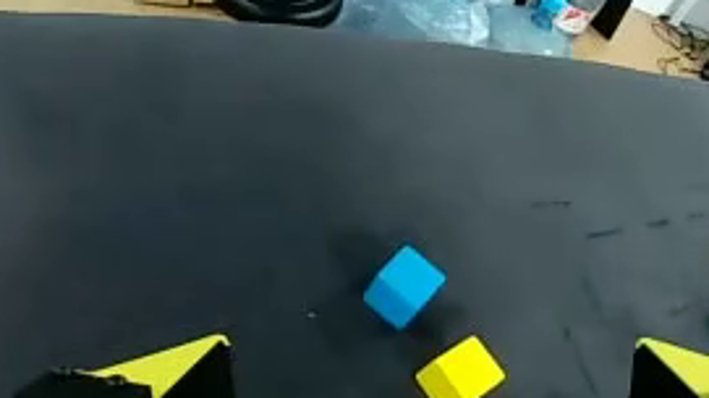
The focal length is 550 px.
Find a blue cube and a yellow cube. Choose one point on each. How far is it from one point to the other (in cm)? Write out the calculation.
Blue cube: at (409, 278), depth: about 29.2 cm
Yellow cube: at (461, 375), depth: about 26.6 cm
Offset in the image plane: about 5.4 cm
Depth offset = 29.2 - 26.6 = 2.6 cm
Straight-line distance = sqrt(offset in the image plane^2 + depth offset^2) = sqrt(5.4^2 + 2.6^2) = 6.0 cm
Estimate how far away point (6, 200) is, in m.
0.24
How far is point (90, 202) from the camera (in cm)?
26.7
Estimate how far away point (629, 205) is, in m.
0.47
